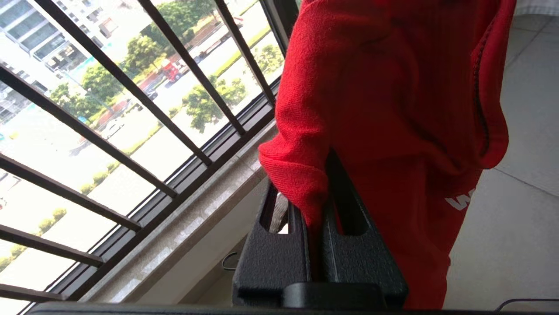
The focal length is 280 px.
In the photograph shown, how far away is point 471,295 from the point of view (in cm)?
70.1

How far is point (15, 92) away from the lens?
49.0cm

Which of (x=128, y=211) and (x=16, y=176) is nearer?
(x=16, y=176)

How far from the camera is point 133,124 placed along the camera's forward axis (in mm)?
659

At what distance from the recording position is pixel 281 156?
9.4cm

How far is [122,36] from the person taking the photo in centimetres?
55.4

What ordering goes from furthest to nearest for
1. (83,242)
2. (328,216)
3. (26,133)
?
(83,242) → (26,133) → (328,216)

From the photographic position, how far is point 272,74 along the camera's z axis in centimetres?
90.1

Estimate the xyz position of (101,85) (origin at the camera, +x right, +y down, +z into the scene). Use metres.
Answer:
(-0.363, -0.157, 0.572)

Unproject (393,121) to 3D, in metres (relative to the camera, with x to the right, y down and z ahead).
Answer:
(0.054, -0.019, 0.136)

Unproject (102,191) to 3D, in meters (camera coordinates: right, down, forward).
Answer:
(-0.441, 0.073, 0.699)

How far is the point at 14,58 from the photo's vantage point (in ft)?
1.539

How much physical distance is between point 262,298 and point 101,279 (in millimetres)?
918

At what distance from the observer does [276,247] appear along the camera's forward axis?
8.0 centimetres

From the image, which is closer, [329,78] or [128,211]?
[329,78]

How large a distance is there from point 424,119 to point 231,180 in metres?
0.712

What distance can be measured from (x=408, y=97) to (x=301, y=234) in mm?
89

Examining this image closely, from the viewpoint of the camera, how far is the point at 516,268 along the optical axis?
69.8cm

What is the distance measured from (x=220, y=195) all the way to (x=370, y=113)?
28.12 inches

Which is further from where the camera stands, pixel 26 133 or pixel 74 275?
pixel 74 275

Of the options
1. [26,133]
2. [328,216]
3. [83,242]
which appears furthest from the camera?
[83,242]

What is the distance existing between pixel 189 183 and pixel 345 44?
75.0 cm

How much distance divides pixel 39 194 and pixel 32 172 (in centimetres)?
8.1
